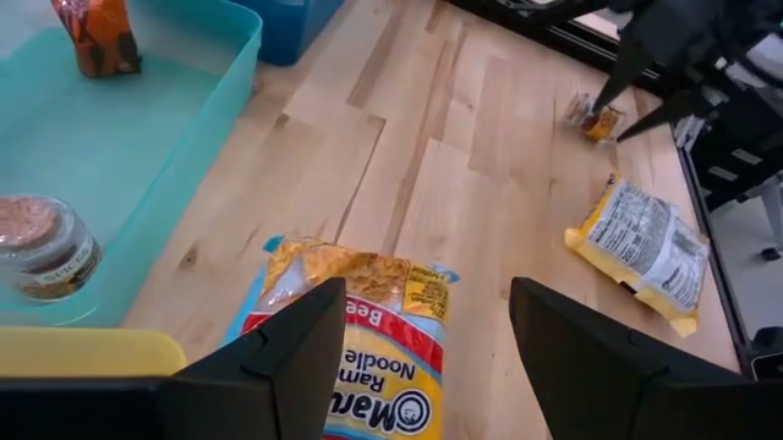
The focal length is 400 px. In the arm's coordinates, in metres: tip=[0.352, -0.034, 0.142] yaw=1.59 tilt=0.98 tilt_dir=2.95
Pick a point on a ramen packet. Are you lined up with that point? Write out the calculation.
Ramen packet: pixel (361, 336)
Spot straight below the gripper: (351, 381)
Error right in the image ≈ 0.003 m
Error up in the image ≈ 0.023 m
Image right, in the arm's axes = (cos(yaw), sin(yaw)) = (cos(1.59), sin(1.59)) = (-0.019, 1.000)
Image up, in the arm's axes = (-sin(yaw), cos(yaw)) = (-1.000, -0.019)
Move = error right · image right + error up · image up = 0.003 · (-0.019, 1.000) + 0.023 · (-1.000, -0.019) = (-0.023, 0.003) m
Target = tip + move = (0.352, -0.034) + (-0.023, 0.003) = (0.329, -0.031) m
Length of the move = √((-0.023)² + 0.003²) = 0.023 m
Lined up (within 0.02 m)? 0.023 ≥ 0.02, so no
